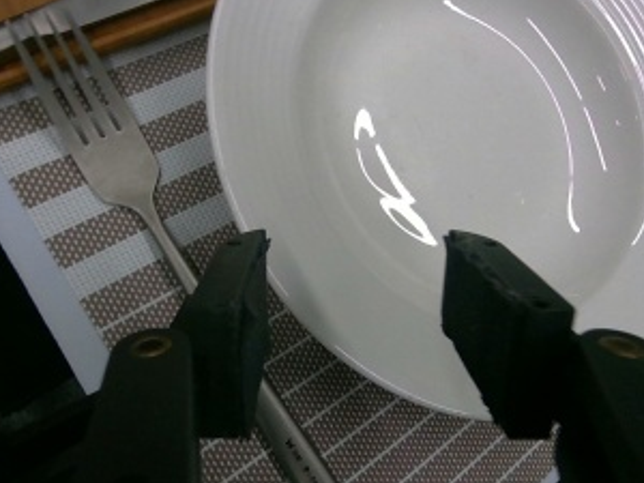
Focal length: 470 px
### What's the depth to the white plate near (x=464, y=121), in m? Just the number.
0.195

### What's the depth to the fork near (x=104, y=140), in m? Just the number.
0.156

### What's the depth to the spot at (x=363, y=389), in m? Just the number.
0.172

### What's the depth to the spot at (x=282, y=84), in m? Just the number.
0.148

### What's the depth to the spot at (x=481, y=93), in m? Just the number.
0.199

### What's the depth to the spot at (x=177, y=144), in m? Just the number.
0.166

